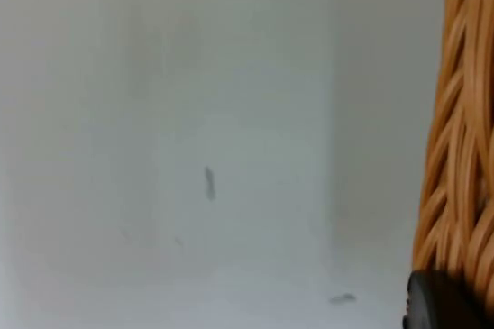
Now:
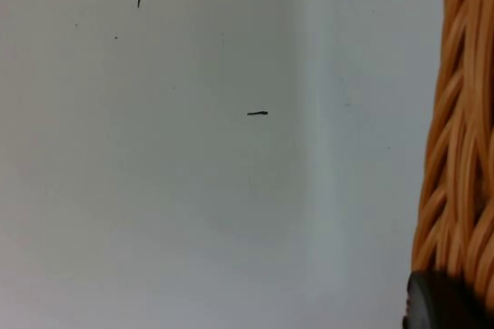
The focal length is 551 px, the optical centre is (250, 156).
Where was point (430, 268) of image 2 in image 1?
on the gripper
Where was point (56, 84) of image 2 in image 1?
[92, 315]
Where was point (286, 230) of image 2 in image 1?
out of view
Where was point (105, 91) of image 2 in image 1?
[158, 312]
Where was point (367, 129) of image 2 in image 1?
hidden
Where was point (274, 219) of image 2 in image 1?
out of view
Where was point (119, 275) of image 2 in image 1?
out of view
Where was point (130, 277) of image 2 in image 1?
out of view
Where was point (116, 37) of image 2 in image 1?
[176, 241]
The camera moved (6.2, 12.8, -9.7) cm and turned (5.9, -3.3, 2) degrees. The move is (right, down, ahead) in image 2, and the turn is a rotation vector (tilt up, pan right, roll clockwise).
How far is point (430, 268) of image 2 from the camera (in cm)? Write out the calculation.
Match in image 1: it moves with the camera, so can't triangulate
Depth ~ 13.8 cm
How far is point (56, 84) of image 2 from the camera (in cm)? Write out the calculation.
Match in image 1: (92, 315)
Lens distortion: small
Without the rotation = (92, 315) rotated by (-5.9, 3.3, -2) degrees = (128, 381)
Disparity in y = 381 - 84 = 297 px
Pixels from centre = 381 - 156 = 225 px
Depth = (focal length * move down - pixels from centre * move ahead) / disparity = (551 * 12.8 - 225 * (-9.7)) / 297 = (7052.8 - (-2182.5)) / 297 = 9235.3 / 297 = 31.1 cm
